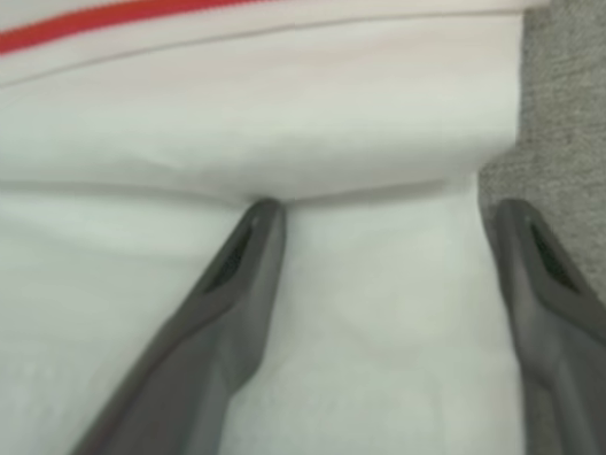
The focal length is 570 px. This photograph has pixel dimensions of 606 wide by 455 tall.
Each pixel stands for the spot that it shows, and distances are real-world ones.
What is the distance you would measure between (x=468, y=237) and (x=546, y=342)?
0.02 m

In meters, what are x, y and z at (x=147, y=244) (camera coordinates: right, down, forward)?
(-0.026, 0.003, 0.099)

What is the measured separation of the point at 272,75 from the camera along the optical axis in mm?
90

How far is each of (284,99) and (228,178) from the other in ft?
0.05

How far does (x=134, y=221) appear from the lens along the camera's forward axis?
100 millimetres

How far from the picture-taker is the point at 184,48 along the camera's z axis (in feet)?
0.31

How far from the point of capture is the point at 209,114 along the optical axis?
0.09m

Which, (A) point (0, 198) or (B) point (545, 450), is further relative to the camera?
(A) point (0, 198)

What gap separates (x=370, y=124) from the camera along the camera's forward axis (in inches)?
3.37

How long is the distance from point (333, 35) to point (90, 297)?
59 mm

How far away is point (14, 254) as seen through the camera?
102 millimetres

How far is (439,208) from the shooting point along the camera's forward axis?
0.09 metres

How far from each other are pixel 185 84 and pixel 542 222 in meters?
0.06

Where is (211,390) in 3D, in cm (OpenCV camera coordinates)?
(-1.2, 2.1, 7.8)

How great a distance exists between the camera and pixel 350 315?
3.64 inches
